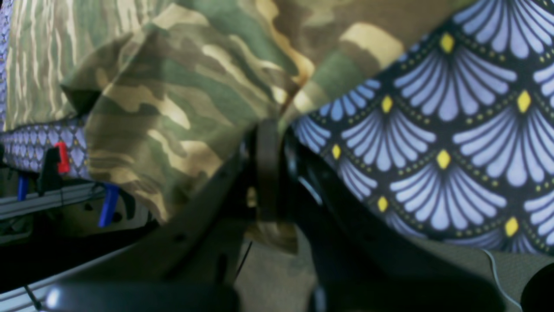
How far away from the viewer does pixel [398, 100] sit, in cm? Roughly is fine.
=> 9 cm, roughly.
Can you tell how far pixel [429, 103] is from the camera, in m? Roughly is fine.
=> About 0.09 m.
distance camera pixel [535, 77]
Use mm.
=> Roughly 72 mm from the viewpoint.
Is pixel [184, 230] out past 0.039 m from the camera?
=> yes
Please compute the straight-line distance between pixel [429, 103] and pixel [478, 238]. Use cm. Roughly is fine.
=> It comes to 5 cm.
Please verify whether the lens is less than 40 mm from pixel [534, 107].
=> no
